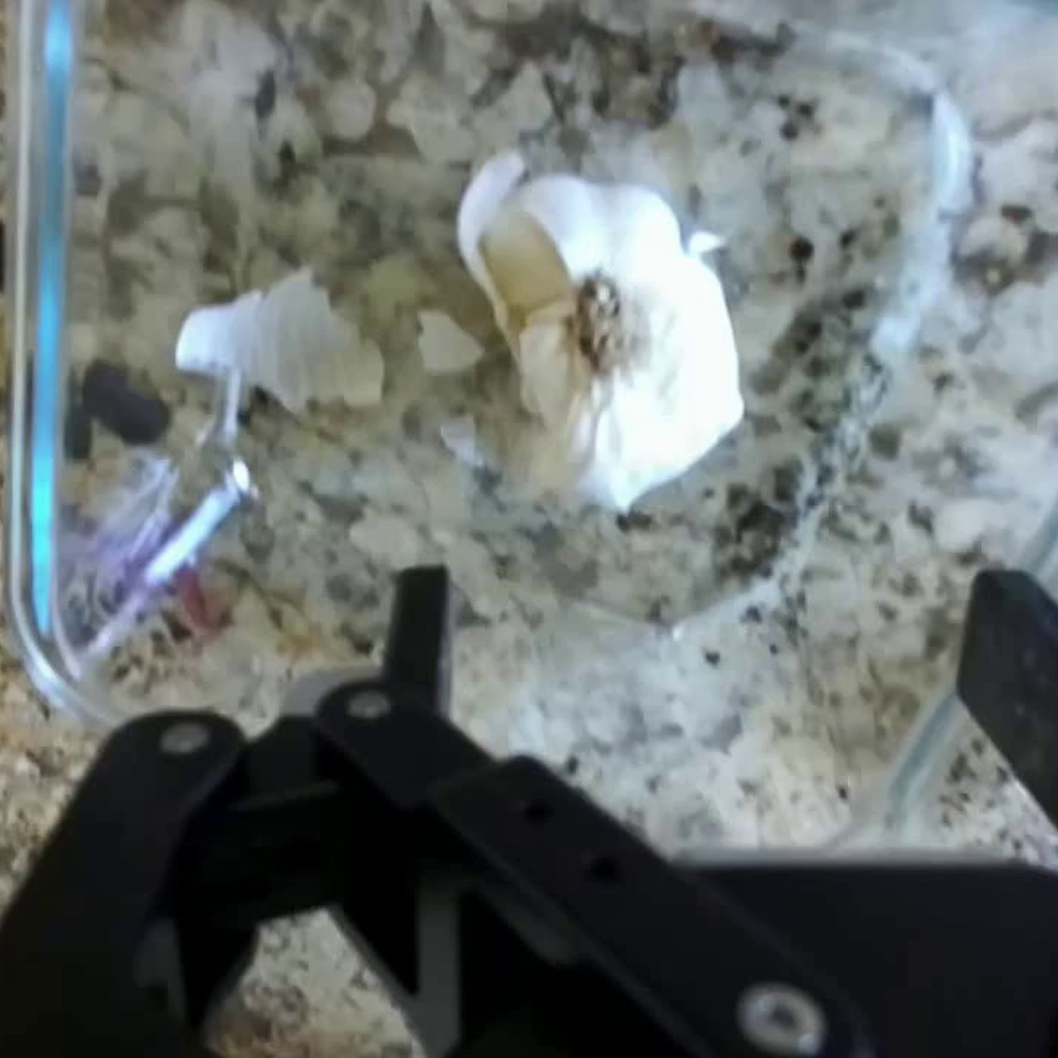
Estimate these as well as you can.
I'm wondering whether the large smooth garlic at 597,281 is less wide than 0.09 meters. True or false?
true
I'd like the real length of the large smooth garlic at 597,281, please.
approximately 0.055 meters
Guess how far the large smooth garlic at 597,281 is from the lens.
approximately 0.176 meters
